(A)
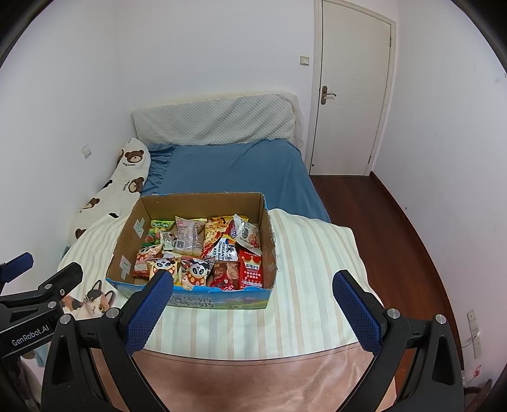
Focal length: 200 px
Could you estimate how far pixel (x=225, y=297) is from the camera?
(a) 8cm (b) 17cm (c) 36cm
c
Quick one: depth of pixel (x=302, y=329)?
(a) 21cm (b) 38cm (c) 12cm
b
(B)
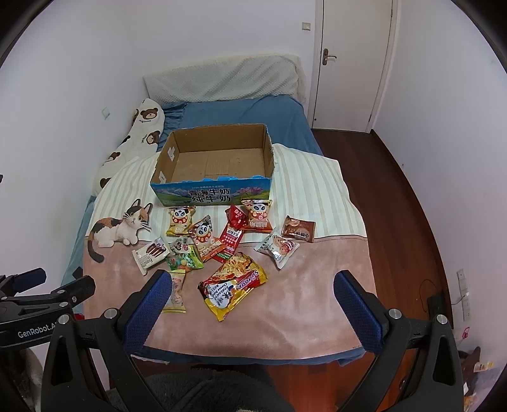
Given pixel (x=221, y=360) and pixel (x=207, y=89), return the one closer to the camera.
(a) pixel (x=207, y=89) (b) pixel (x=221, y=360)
b
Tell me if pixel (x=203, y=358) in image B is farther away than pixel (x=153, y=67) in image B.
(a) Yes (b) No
b
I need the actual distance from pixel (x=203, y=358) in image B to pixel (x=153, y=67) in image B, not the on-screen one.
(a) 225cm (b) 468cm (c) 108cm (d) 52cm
a
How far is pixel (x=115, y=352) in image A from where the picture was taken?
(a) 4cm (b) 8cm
a
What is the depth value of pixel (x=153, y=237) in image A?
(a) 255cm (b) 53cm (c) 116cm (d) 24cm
b
